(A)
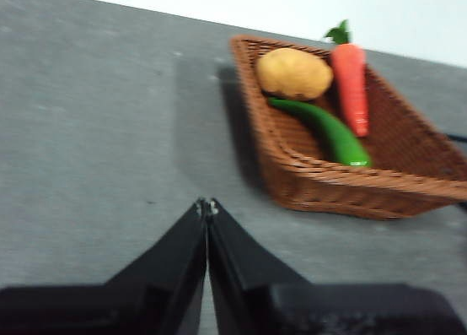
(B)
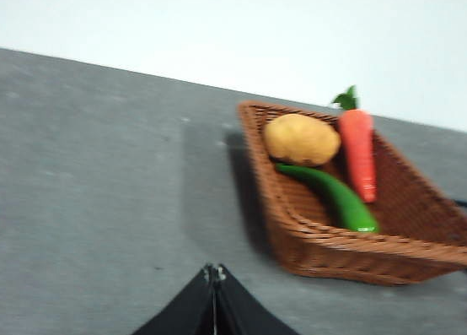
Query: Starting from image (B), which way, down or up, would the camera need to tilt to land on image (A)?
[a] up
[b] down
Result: b
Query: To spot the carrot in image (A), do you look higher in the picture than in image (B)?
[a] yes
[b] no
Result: a
